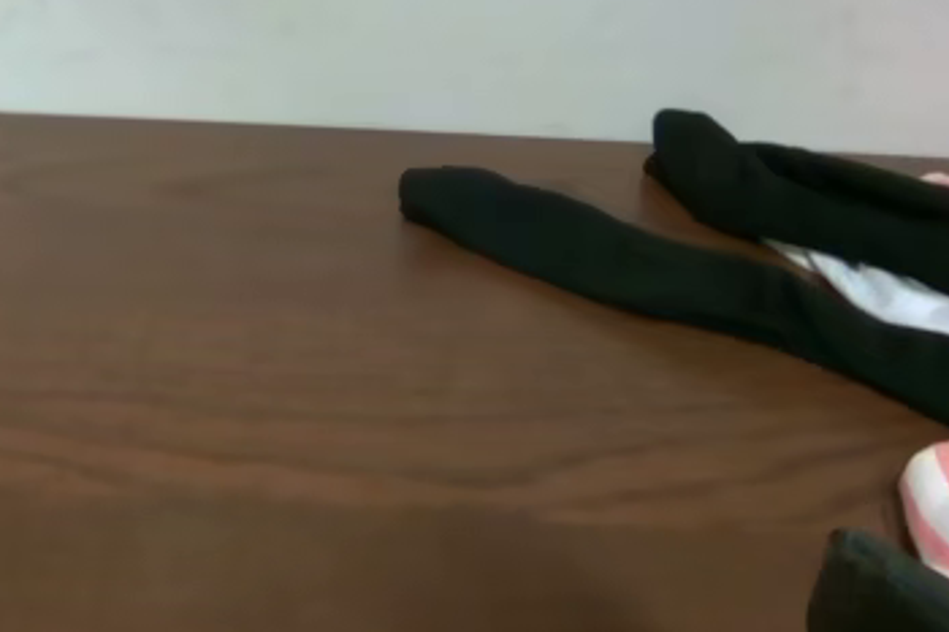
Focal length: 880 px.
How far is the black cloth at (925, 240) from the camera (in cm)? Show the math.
Actual size: about 4.5 cm
Edge pixels: (915, 278), (941, 189)
Size in pixels = sqrt((941 - 915)^2 + (278 - 189)^2) = 93 px
Depth = focal length * actual size / size in pixels = 880 * 4.5 / 93 = 42.6 cm
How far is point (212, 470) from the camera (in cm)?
33.3
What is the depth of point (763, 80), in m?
0.569
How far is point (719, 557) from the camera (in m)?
0.306
